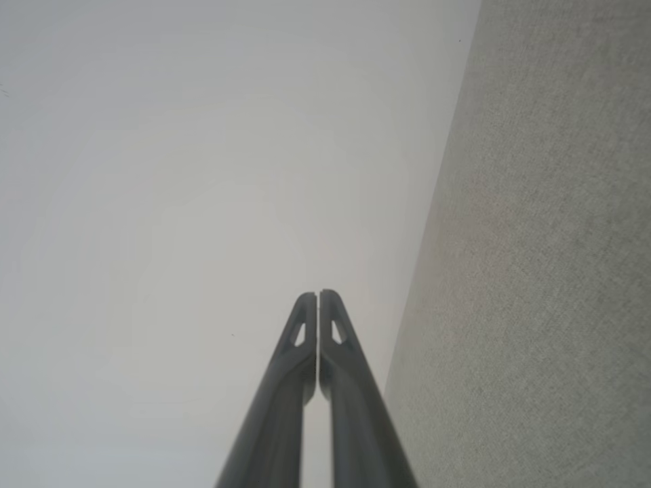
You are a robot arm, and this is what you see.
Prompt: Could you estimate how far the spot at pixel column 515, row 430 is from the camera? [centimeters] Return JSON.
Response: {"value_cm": 22.2}

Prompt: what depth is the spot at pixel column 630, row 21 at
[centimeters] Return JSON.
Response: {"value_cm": 14.9}

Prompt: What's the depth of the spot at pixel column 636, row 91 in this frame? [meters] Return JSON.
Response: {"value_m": 0.146}

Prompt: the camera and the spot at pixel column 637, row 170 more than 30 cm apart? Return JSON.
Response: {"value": false}

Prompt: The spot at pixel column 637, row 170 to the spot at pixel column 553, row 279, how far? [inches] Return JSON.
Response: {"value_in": 2.8}

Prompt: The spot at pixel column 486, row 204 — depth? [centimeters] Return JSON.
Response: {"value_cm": 27.3}

